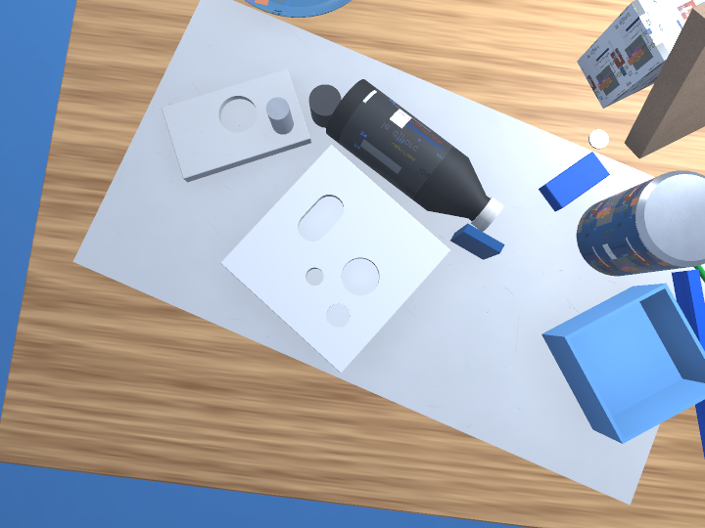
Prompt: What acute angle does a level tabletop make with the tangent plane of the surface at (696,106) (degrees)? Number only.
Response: 68

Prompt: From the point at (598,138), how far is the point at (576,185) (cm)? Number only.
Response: 6

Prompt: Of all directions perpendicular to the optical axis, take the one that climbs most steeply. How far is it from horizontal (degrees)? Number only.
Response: 5

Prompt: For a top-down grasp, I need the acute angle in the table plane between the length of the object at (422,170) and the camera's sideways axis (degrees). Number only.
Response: 38

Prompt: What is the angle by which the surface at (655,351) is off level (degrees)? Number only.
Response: 0

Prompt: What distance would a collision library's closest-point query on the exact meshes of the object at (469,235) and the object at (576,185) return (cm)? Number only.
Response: 8

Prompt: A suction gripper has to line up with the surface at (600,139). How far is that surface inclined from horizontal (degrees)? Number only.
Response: 0

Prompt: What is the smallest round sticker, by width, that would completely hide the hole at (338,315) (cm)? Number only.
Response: 2

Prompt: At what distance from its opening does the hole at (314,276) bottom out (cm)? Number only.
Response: 1

